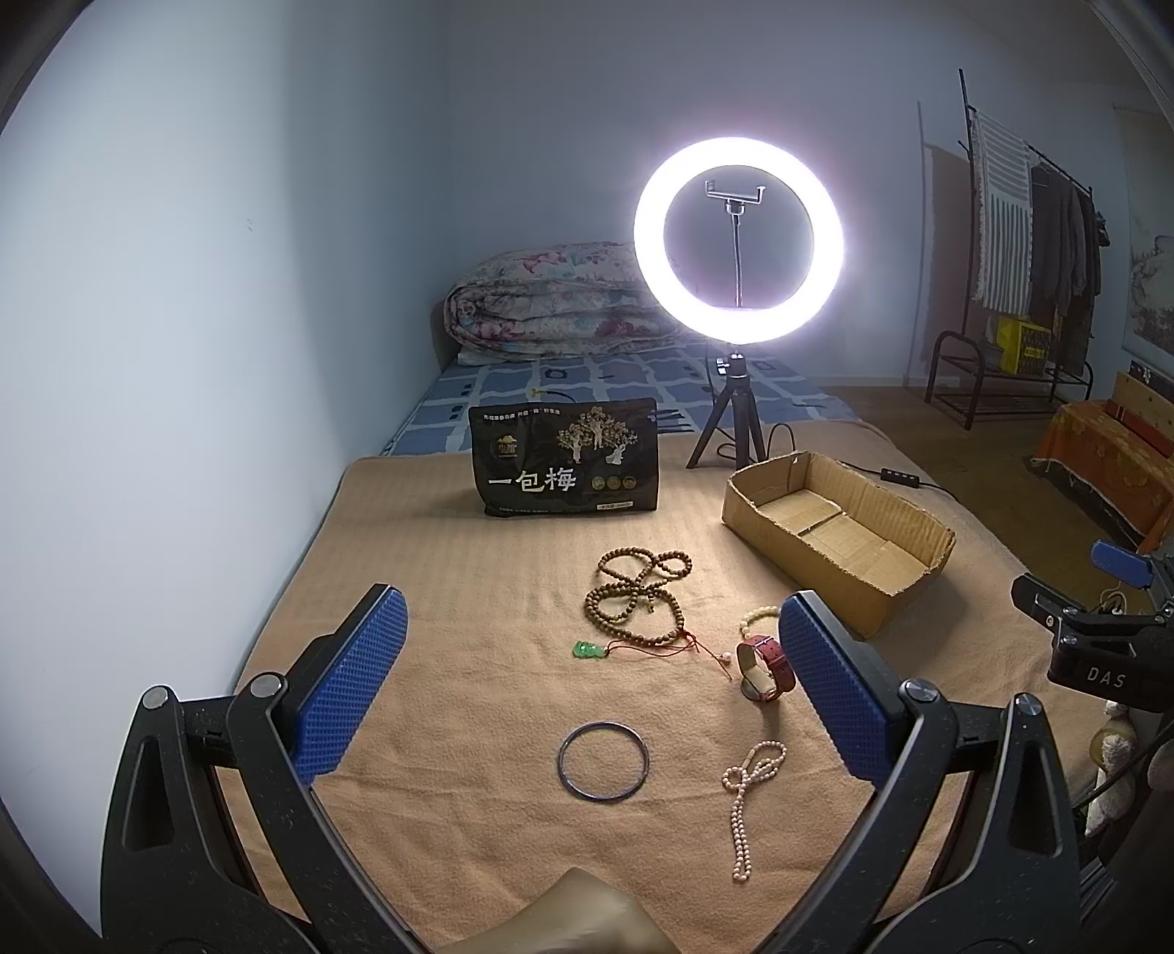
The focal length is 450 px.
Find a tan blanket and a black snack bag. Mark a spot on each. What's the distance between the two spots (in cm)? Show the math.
Tan blanket: pixel (468, 660), depth ≈ 38.2 cm
Black snack bag: pixel (566, 457), depth ≈ 56.6 cm
Gap across the image ≈ 20.8 cm
Depth gap = 56.6 - 38.2 = 18.4 cm
Straight-line distance = sqrt(gap across the image^2 + depth gap^2) = sqrt(20.8^2 + 18.4^2) = 27.8 cm
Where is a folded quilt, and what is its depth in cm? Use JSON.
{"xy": [556, 302], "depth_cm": 122.9}
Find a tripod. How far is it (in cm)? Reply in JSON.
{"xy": [739, 398], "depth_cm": 56.9}
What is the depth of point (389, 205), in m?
0.85
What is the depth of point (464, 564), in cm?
50.6
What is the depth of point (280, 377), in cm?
50.0
